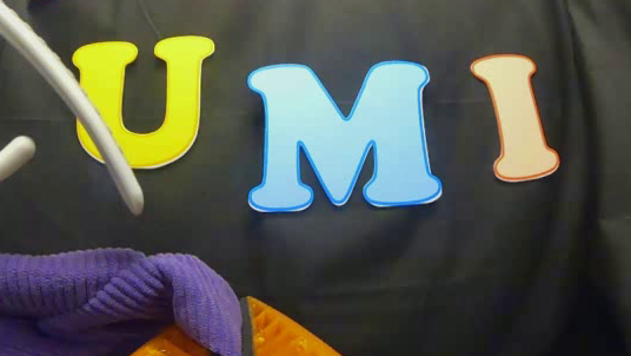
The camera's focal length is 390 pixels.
Point (475, 245) sits 0.696 m from the camera.
Point (285, 125) and point (100, 347) differ in depth, and the closer of them is point (100, 347).
Point (58, 99) appears at a camera distance of 0.626 m.
The camera sees point (422, 262) at a depth of 0.689 m.
